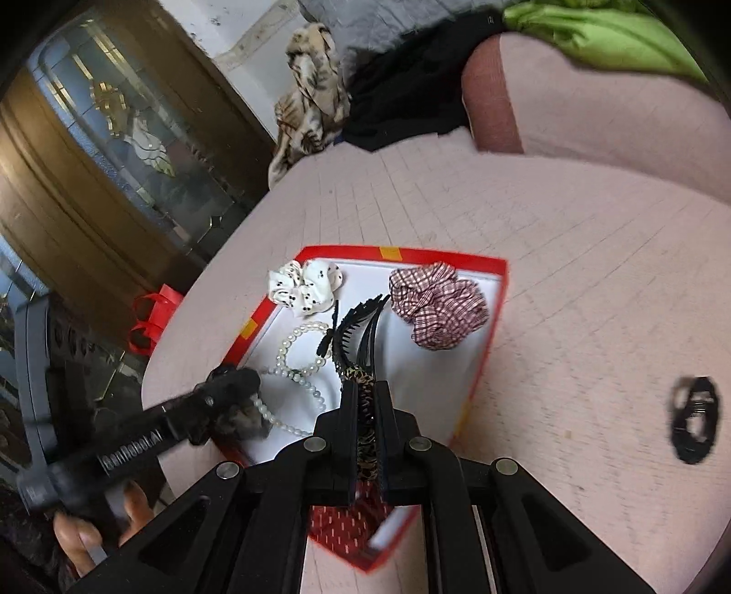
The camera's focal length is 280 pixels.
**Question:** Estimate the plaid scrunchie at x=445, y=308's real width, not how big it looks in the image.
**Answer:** Approximately 2.4 inches.

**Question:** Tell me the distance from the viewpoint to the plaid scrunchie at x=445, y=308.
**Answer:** Approximately 8.2 inches.

